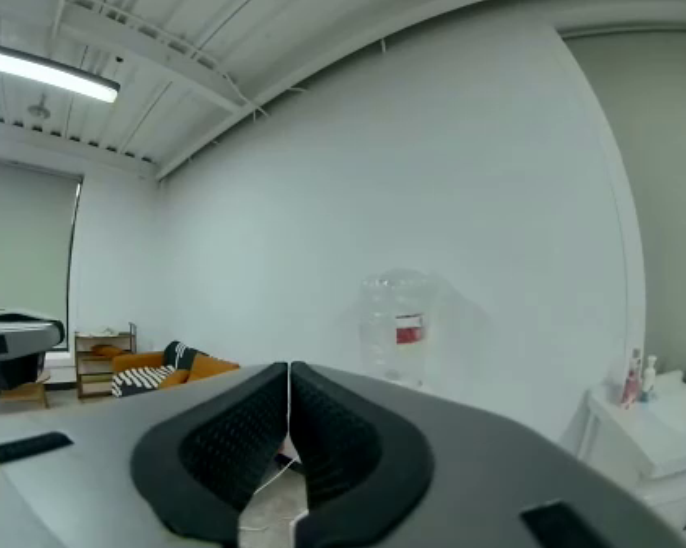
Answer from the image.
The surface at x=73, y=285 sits 1.66 metres from the camera.
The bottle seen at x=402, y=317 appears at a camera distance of 0.87 metres.
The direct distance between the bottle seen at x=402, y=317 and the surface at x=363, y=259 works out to 0.46 metres.
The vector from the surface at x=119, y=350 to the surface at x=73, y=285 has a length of 0.88 metres.
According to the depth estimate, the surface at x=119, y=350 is 1.97 metres from the camera.
